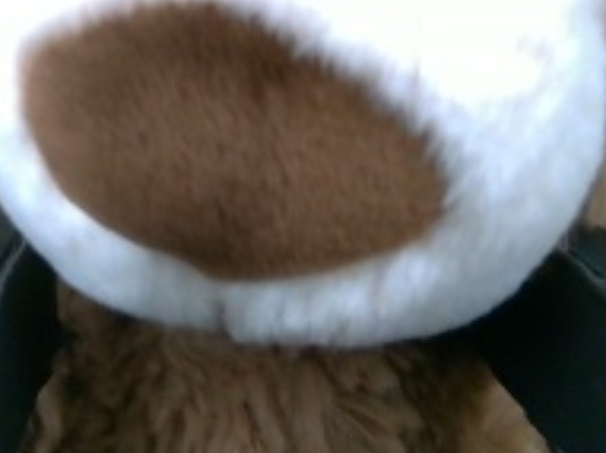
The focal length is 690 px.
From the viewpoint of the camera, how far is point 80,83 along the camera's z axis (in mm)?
64

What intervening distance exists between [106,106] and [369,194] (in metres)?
0.026

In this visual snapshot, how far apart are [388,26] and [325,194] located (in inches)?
0.56

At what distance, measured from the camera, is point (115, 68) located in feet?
0.205

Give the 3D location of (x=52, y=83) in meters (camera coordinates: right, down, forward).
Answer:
(-0.025, -0.014, 0.064)

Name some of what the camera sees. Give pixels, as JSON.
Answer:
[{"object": "teddy bear", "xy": [280, 172]}]

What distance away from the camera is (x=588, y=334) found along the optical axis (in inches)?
3.04

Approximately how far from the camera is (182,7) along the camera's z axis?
0.201 ft

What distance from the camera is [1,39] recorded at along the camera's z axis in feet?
0.211

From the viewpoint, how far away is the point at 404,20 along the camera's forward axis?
2.17 inches

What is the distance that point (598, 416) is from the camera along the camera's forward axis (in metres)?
0.076

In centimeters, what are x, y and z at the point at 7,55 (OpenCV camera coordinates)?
(-2.9, -1.7, 6.4)

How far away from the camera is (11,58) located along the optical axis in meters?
0.064

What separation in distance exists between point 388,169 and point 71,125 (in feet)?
0.099
